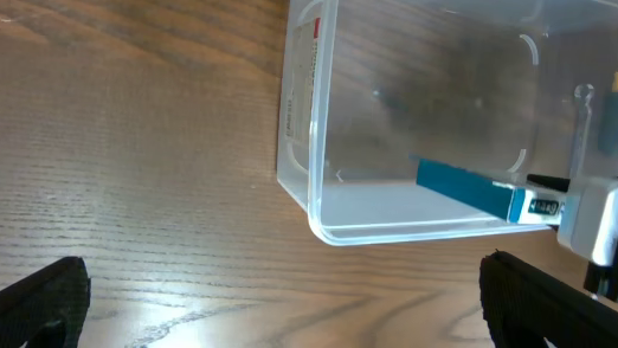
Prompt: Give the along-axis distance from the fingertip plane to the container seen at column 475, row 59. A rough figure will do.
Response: 30 cm

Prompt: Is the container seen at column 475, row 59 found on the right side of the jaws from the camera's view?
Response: yes

